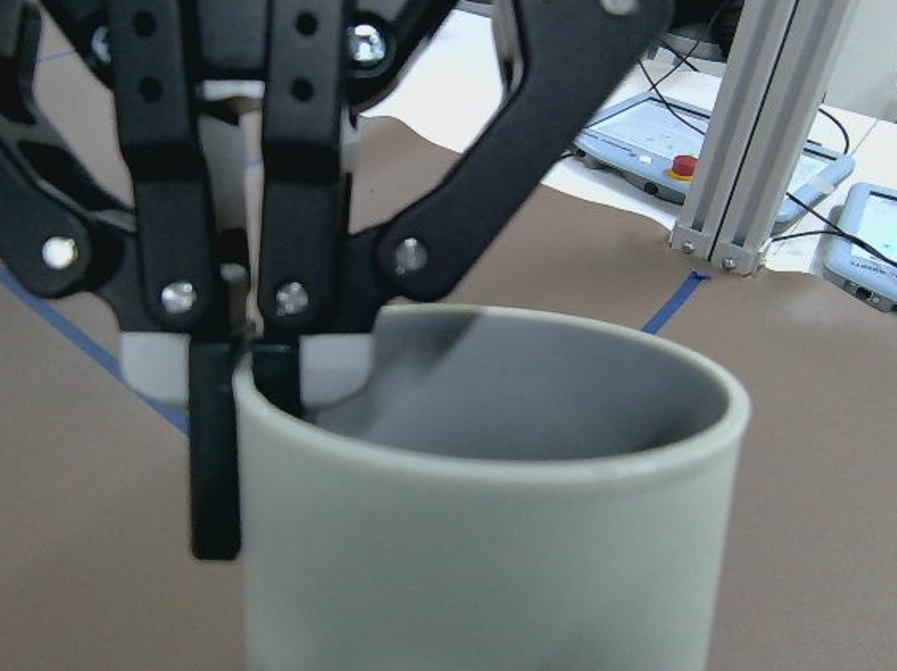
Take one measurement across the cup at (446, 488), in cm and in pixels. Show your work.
True span ≈ 7.7 cm
Endpoints: (242, 488), (731, 488)
Span in the image = 731 - 242 = 489 px
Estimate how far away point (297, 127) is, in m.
0.11
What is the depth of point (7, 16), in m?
0.12
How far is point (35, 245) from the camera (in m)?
0.12
